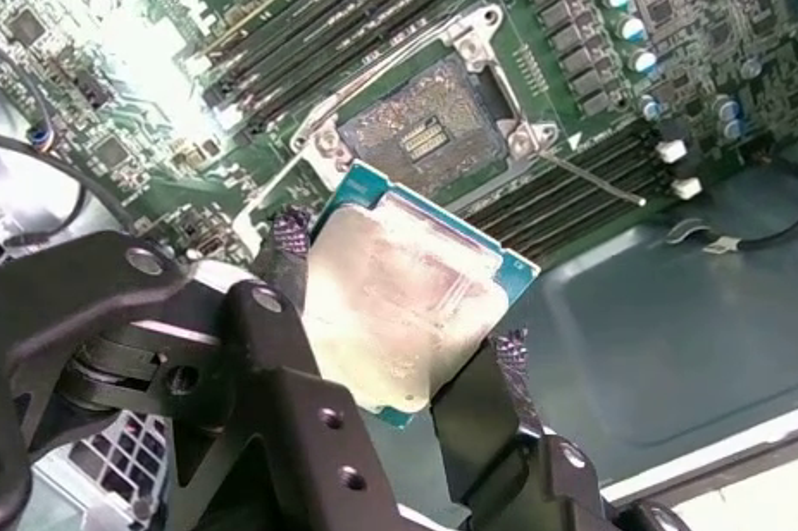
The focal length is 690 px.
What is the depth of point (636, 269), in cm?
30.8
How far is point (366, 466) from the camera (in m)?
0.082
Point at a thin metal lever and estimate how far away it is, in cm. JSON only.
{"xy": [592, 174], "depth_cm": 30.7}
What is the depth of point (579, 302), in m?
0.313
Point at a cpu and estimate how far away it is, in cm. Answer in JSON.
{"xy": [409, 297], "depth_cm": 14.2}
